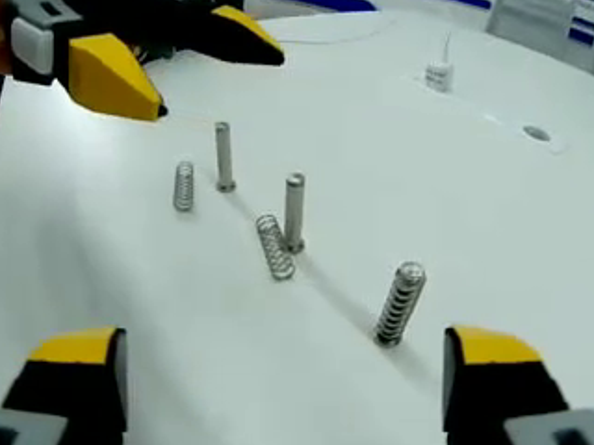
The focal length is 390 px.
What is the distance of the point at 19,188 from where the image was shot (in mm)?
298

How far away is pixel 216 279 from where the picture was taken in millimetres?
246

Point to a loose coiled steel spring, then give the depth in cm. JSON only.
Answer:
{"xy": [273, 247], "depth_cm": 26.5}

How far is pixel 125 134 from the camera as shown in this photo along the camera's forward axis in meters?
0.38

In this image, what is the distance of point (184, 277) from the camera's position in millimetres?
244

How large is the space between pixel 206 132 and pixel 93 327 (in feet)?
0.81

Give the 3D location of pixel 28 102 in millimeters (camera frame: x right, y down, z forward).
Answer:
(-386, -153, 445)

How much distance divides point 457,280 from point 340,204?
111 mm

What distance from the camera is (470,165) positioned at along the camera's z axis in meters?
0.36

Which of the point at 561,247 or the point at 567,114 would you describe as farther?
the point at 567,114

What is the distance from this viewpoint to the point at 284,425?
0.17 m

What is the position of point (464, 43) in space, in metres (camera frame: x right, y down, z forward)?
(0.404, -0.405, 0.790)

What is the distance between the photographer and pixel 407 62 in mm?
627

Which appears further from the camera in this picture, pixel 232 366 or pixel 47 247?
pixel 47 247

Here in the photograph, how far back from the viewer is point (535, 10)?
4.798 feet

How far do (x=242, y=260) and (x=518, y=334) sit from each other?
0.615 feet

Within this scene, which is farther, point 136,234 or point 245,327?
point 136,234

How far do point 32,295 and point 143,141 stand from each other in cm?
21.1
